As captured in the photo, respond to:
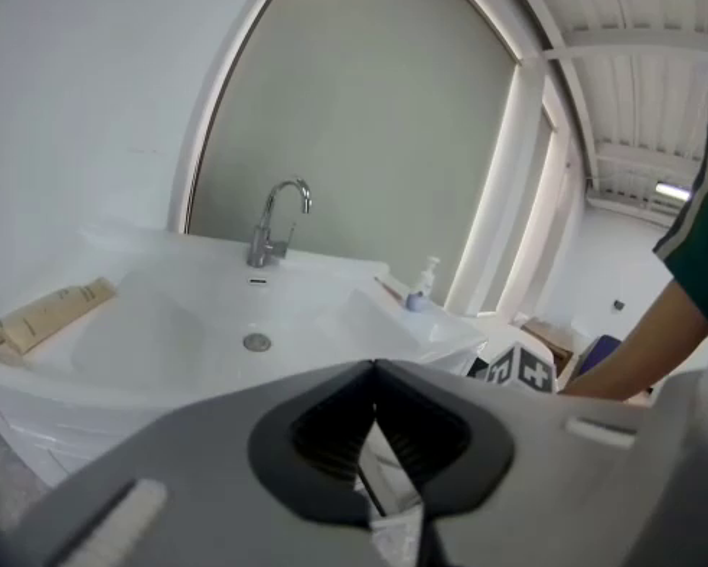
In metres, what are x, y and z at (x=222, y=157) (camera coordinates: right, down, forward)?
(-0.429, -0.391, 0.573)

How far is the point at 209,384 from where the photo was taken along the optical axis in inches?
14.13

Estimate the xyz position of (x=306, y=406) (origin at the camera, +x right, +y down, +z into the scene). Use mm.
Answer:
(-17, 43, 72)

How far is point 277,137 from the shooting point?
61.9cm

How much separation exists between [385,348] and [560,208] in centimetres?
315.8

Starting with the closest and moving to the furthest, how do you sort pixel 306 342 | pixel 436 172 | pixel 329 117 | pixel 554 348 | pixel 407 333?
1. pixel 407 333
2. pixel 306 342
3. pixel 329 117
4. pixel 436 172
5. pixel 554 348

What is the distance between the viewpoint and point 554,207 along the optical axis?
1.592m

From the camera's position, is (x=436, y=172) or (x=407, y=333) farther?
(x=436, y=172)

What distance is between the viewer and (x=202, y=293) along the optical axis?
1.561 feet

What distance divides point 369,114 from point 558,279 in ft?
11.549

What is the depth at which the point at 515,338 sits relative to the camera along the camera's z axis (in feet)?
4.345

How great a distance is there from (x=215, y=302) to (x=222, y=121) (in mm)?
558

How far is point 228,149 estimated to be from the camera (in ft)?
1.870

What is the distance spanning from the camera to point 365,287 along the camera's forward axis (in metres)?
0.727

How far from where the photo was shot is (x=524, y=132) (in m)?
1.008

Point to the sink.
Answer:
(120,323)

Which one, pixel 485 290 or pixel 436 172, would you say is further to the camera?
pixel 485 290

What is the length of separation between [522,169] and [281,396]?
1.776 metres
